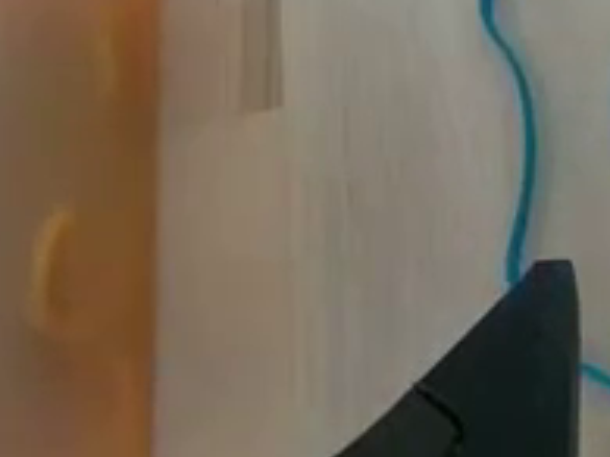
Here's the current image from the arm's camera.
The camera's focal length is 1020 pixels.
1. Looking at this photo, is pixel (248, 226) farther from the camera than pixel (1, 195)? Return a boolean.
True
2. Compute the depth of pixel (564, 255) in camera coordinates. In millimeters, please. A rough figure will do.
Approx. 189 mm.
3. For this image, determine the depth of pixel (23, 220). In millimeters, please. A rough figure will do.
Approx. 196 mm.
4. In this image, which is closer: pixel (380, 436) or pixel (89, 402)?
Pixel (380, 436).
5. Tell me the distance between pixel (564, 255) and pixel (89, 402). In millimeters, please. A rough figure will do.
Approx. 93 mm.
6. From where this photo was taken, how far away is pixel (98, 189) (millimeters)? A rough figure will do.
Approx. 220 mm.
